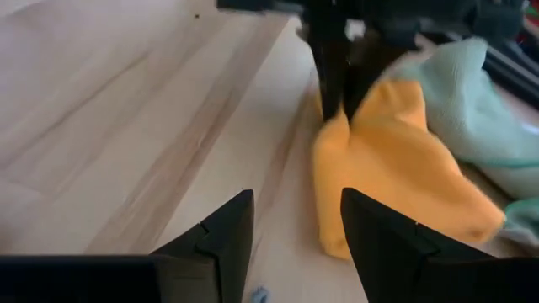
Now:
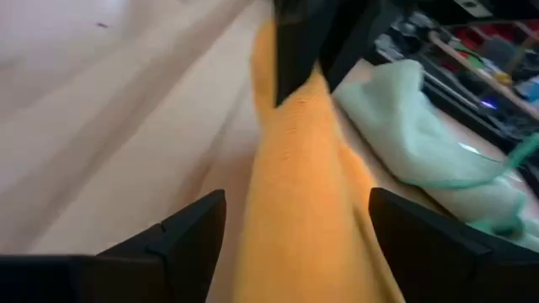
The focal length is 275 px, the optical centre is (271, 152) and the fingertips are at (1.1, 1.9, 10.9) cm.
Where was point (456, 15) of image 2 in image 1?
out of view
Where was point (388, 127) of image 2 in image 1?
[447, 106]
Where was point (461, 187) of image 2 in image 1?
[518, 166]
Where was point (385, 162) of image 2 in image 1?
[444, 139]
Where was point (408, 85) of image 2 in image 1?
[471, 64]
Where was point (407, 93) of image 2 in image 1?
[468, 72]
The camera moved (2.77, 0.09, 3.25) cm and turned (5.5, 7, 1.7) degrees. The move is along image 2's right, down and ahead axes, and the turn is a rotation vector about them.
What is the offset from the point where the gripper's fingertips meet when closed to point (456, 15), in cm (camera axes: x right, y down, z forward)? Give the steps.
In image 1: out of view, so can't triangulate
Estimated depth ≈ 15.4 cm
Right of the camera ≈ 10.6 cm
Down from the camera ≈ -7.8 cm
From the fingertips = (right, down, depth) − fingertips = (10.6, -7.8, 15.4) − (1.1, 1.9, 10.9) = (9.5, -9.7, 4.5) cm
Would the fingertips close on that exact spot? no
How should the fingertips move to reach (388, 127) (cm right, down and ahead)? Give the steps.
In image 1: (447, 106)
Lens distortion: small, but the parallax is too slight for a reliable depth
Estimated depth ≈ 25.2 cm
Right of the camera ≈ 10.9 cm
Down from the camera ≈ -2.3 cm
From the fingertips = (right, down, depth) − fingertips = (10.9, -2.3, 25.2) − (1.1, 1.9, 10.9) = (9.8, -4.2, 14.3) cm
Would the fingertips close on that exact spot? no
